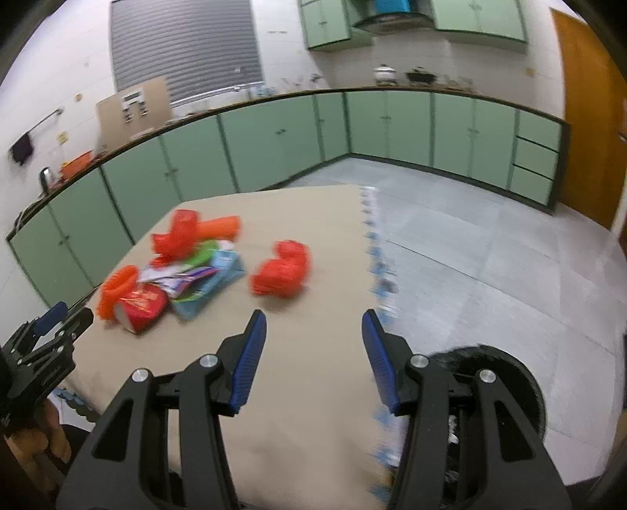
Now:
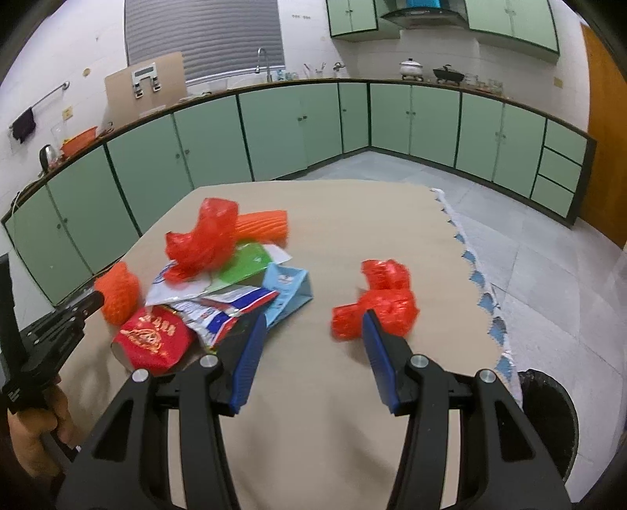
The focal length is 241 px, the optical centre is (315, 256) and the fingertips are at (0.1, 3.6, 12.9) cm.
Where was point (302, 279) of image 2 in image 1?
[235, 259]
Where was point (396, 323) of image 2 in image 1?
[280, 278]
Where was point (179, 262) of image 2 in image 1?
[161, 254]
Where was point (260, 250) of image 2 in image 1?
[216, 244]
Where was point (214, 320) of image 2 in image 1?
[178, 284]
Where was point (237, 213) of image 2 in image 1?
[199, 219]
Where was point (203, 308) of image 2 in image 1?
[173, 279]
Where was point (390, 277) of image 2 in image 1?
[284, 250]
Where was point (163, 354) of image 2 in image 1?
[148, 311]
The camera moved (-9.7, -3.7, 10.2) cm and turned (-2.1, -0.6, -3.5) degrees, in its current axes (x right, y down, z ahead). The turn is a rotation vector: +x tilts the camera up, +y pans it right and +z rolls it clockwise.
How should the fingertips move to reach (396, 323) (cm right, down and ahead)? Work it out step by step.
Same point in image 1: (280, 278)
Lens distortion: small
With the camera's turn undone = (280, 278) rotated by (2.1, 0.6, 3.5) degrees = (282, 267)
Parallax in x = 282 - 396 = -114 px
Pixels from centre = 282 - 315 = -33 px
Depth = (focal length * move right - pixels from centre * move ahead) / parallax = (241 * (-9.7) - (-33) * 10.2) / (-114) = (-2337.7 - (-336.6)) / (-114) = -2001.1 / (-114) = 17.6 cm
Right of the camera ~ 6.4 cm
Down from the camera ~ 5.2 cm
From the fingertips = (right, down, depth) - fingertips = (6.4, 5.2, 17.6) - (0.1, 3.6, 12.9) = (6.3, 1.6, 4.7) cm
Between the fingers? no
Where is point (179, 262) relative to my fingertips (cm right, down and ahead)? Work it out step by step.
Same point in image 1: (161, 254)
Lens distortion: too large to triangulate
Depth ~ 22.9 cm
Right of the camera ~ -14.5 cm
Down from the camera ~ 0.6 cm
From the fingertips = (right, down, depth) - fingertips = (-14.5, 0.6, 22.9) - (0.1, 3.6, 12.9) = (-14.6, -3.0, 10.0) cm
Between the fingers? no
